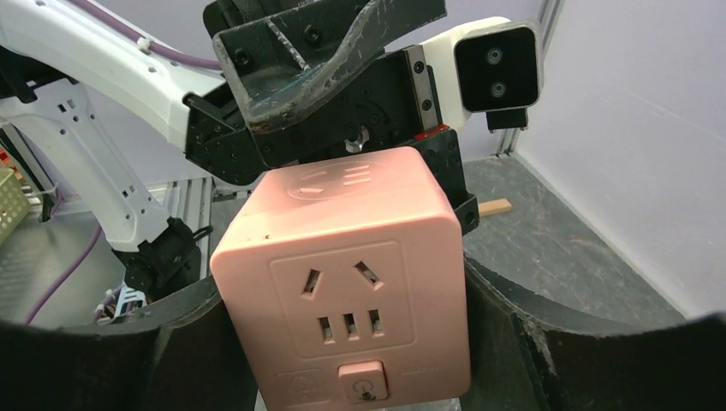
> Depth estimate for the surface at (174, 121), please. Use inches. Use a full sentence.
The surface at (174, 121) is at a depth of 11.2 inches.
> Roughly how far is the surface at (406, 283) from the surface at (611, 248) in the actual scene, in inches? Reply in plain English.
Straight-line distance, the surface at (406, 283) to the surface at (611, 248): 28.9 inches.
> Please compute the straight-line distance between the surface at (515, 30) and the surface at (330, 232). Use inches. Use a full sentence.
As the crow flies, the surface at (515, 30) to the surface at (330, 232) is 6.5 inches.
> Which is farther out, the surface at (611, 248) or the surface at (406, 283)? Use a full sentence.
Of the surface at (611, 248) and the surface at (406, 283), the more distant from the viewpoint is the surface at (611, 248).
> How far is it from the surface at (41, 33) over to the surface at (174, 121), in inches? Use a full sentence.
The segment joining the surface at (41, 33) and the surface at (174, 121) has a length of 4.8 inches.
